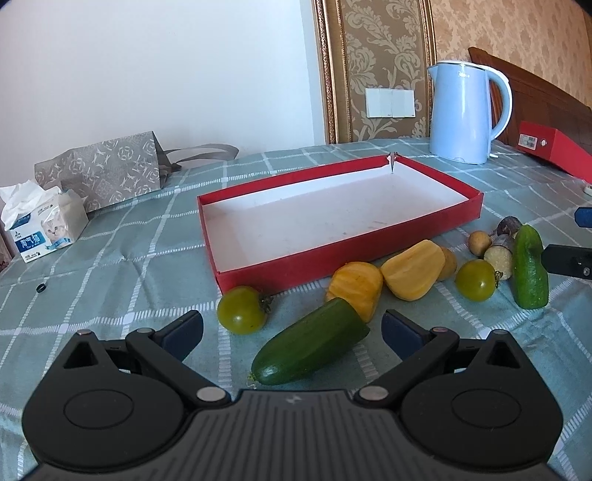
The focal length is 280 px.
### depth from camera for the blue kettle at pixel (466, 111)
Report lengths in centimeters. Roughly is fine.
46 centimeters

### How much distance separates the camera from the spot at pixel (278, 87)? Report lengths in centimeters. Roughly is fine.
71 centimeters

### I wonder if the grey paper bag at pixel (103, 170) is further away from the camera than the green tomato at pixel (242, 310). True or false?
True

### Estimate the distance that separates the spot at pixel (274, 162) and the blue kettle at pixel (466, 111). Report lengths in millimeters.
442 millimeters

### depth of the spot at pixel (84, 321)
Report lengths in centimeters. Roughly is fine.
21 centimeters

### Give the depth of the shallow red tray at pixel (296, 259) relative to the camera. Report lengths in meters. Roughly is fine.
0.21 meters

